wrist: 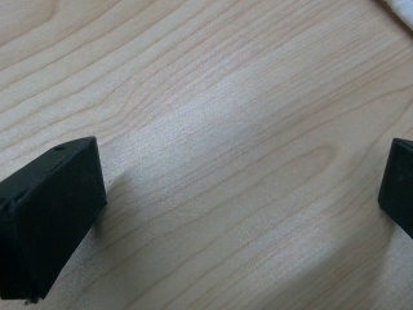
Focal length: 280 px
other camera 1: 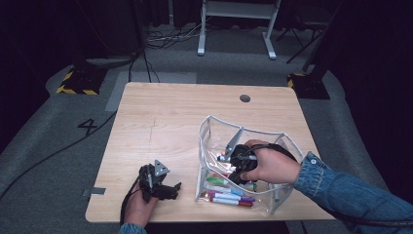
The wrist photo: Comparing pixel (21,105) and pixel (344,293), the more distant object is pixel (21,105).
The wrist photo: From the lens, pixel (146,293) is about 8.7 cm away.
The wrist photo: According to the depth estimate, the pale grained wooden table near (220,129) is 10.6 cm from the camera.
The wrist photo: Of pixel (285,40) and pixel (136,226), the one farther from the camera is pixel (285,40).
